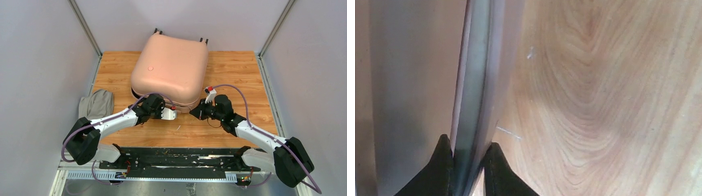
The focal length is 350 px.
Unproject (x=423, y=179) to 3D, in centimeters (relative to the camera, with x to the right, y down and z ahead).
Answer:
(-2.9, 2.3, 9.3)

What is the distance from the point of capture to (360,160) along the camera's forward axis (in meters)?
0.090

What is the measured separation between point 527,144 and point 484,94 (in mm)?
101

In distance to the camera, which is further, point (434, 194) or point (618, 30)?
point (618, 30)

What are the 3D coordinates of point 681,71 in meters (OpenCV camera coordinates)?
(0.061, -0.011, 0.151)

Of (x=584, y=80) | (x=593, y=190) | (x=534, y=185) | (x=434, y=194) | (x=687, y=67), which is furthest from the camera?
(x=534, y=185)

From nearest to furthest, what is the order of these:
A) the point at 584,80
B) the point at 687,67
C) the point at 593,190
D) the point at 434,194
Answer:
the point at 434,194
the point at 687,67
the point at 584,80
the point at 593,190

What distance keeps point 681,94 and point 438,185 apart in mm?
112

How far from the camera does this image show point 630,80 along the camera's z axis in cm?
16.2

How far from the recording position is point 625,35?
154mm

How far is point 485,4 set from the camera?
0.344 ft

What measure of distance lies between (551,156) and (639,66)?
75 millimetres

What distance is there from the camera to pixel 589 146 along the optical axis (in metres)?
0.189

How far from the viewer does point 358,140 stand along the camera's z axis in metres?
0.087

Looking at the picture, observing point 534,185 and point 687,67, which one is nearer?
point 687,67

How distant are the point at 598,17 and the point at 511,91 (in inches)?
2.50

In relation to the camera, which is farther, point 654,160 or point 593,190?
point 593,190

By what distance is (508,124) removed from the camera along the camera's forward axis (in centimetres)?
20.7

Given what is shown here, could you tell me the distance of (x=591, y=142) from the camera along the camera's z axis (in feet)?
0.614

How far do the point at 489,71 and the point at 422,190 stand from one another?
0.043m

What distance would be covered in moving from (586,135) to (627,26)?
6.1 cm

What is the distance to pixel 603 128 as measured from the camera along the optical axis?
18.0cm

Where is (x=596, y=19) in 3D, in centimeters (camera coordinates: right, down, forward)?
(2.9, -3.4, 15.6)
